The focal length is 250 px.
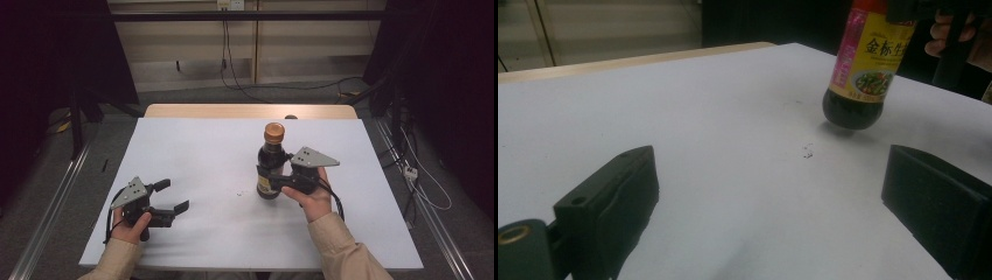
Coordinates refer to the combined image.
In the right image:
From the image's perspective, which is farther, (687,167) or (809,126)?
(809,126)

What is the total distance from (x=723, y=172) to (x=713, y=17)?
1409 mm

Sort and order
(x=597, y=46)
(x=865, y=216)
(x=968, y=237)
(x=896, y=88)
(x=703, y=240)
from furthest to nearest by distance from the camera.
(x=597, y=46), (x=896, y=88), (x=865, y=216), (x=703, y=240), (x=968, y=237)

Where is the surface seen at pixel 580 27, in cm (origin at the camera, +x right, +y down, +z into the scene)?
(-84.5, -57.9, 129.1)

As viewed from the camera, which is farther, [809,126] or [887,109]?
[887,109]

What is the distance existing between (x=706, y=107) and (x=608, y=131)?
0.378 feet

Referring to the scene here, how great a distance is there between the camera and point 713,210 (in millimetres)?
186

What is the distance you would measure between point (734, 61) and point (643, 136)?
288 millimetres

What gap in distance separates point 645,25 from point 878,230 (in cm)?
171.1

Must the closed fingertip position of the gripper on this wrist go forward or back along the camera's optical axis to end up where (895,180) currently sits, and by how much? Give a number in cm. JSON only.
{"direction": "back", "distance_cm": 2.7}

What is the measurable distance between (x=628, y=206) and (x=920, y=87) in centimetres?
61.1

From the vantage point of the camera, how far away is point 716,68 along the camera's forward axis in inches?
17.43

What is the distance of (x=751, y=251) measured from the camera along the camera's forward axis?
162 mm

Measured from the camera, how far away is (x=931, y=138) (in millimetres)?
330

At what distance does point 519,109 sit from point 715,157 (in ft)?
0.700

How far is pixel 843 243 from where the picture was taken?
176mm

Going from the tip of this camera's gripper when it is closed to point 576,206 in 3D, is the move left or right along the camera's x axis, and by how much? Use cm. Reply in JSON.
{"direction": "left", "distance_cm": 4.7}

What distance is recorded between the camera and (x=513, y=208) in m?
0.165

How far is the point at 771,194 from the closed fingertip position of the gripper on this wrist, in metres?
0.102

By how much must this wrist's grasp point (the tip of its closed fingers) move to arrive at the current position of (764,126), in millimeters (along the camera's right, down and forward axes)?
(13, -22, 183)

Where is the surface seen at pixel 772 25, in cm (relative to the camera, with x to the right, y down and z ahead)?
(11.8, -47.1, 103.5)

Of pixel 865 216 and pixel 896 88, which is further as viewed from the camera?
pixel 896 88

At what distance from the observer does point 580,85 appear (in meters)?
0.319

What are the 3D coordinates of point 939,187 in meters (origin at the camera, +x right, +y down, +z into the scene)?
(0.054, 0.013, 0.069)

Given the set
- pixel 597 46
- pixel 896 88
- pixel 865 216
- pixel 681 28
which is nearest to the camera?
pixel 865 216

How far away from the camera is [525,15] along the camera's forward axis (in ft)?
3.649

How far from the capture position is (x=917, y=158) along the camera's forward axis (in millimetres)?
78
